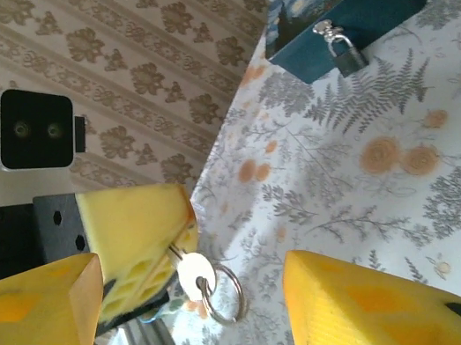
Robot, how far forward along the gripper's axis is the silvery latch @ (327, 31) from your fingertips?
The silvery latch @ (327, 31): 34.3 cm.

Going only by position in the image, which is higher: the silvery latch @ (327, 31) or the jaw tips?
The silvery latch @ (327, 31) is higher in the image.

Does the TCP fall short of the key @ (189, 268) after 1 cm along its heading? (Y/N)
Y

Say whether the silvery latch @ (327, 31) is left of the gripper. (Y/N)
N

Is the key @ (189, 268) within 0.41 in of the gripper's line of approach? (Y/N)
N

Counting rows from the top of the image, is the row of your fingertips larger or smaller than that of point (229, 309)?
The row number is smaller for the fingertips.

